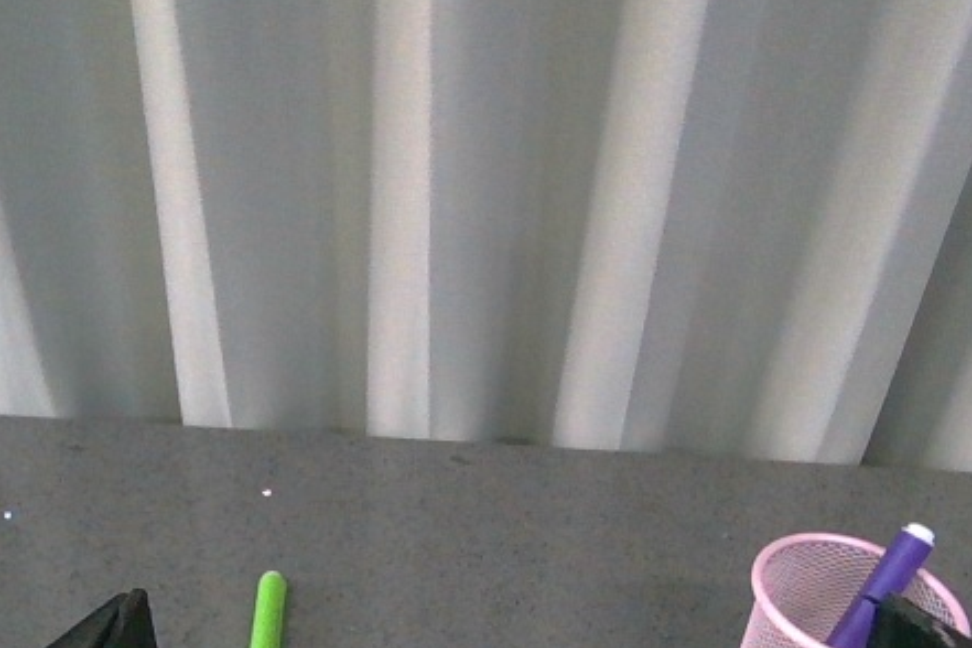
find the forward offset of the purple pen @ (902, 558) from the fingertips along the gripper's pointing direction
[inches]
Around 9.4 in.
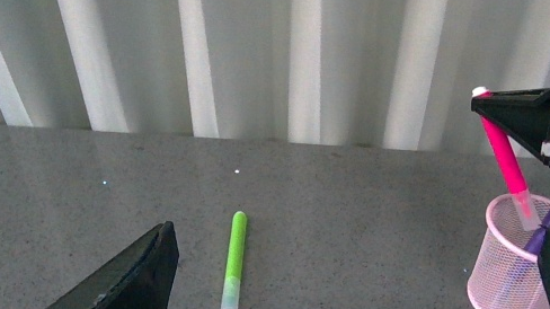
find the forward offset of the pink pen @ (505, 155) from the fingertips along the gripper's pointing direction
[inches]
Around 9.5 in.
